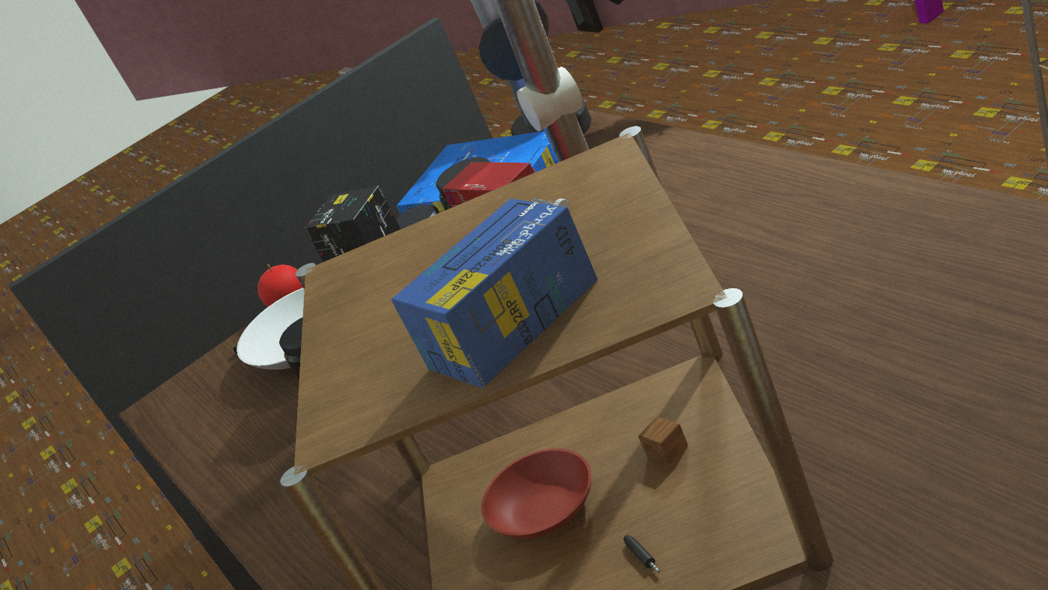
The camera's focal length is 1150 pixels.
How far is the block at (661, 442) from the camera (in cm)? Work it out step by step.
Physical span ~ 4.5 cm
Opposite edges: (648, 457), (678, 424)
Apparent span = sqrt((678 - 648)**2 + (457 - 424)**2) = 45 px
Depth = focal length * physical span / apparent span = 1150 * 4.5 / 45 = 115.0 cm
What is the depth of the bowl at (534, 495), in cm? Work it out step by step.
Physical span ~ 11.2 cm
Opposite edges: (485, 520), (590, 468)
Apparent span = sqrt((590 - 485)**2 + (520 - 468)**2) = 117 px
Depth = focal length * physical span / apparent span = 1150 * 11.2 / 117 = 110.1 cm
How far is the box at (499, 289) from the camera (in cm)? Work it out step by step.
Physical span ~ 15.0 cm
Opposite edges: (421, 356), (575, 226)
Apparent span = sqrt((575 - 421)**2 + (356 - 226)**2) = 202 px
Depth = focal length * physical span / apparent span = 1150 * 15.0 / 202 = 85.4 cm
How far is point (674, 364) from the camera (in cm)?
122.8
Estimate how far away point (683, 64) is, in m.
4.031
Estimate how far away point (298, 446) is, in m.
0.856
